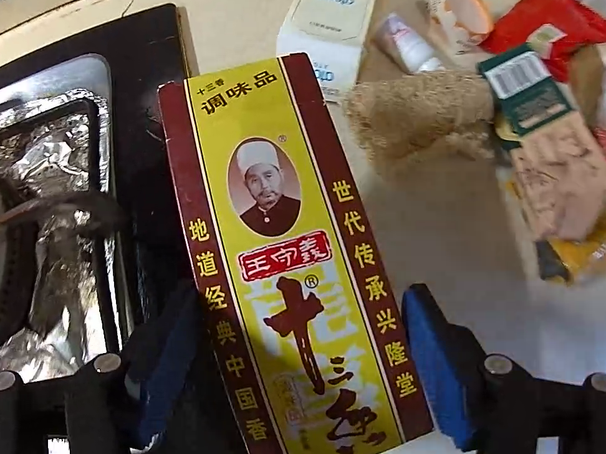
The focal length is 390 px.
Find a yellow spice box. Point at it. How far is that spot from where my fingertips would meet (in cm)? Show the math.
Where the fingertips would meet: at (305, 290), depth ≈ 13.1 cm
Yellow spice box: at (290, 265), depth ≈ 11.8 cm
Forward = object depth - fingertip depth = 11.8 - 13.1 = -1.3 cm
Right of the fingertips ≈ -0.4 cm
Down from the fingertips ≈ -1.1 cm
Distance = √(forward² + right² + down²) = √((-1.3)² + (-0.4)² + (-1.1)²) = 1.7 cm
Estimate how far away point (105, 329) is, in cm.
15.9
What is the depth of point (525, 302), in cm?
19.1
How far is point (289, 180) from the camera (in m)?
0.125
